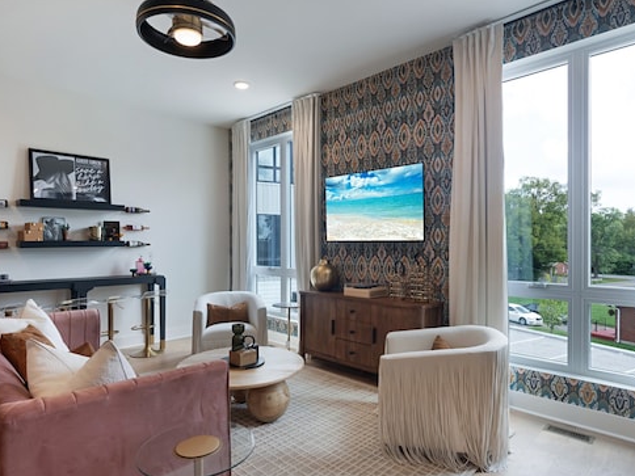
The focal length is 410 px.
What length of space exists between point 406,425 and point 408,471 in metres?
0.23

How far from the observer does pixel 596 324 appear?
2.77m

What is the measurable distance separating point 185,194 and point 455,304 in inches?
149

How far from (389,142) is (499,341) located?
7.25ft

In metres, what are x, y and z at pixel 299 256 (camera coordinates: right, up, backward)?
(-0.20, -0.21, -4.58)

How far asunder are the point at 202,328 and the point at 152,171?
238 cm

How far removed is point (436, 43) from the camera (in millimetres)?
3396

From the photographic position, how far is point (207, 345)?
12.1ft

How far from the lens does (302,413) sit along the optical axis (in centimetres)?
292

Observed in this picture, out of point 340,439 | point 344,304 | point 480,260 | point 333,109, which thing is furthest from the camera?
point 333,109

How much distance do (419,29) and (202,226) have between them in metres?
3.69

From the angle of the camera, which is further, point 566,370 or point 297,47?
point 297,47

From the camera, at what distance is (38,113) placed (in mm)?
4323

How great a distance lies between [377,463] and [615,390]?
163 cm

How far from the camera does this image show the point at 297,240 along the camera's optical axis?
4632 millimetres

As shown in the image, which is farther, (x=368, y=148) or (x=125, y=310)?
(x=125, y=310)

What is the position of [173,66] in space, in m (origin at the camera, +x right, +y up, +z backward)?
(-1.30, 1.56, -3.81)

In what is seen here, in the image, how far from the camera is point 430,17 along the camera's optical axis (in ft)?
9.87

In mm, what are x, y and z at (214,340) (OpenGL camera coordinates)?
(-936, -934, -3706)

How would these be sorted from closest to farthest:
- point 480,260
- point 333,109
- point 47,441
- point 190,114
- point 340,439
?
point 47,441 → point 340,439 → point 480,260 → point 333,109 → point 190,114

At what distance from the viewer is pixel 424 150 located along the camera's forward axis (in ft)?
11.9

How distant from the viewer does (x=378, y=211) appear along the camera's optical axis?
3.92 m

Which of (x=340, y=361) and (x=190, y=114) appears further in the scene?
(x=190, y=114)
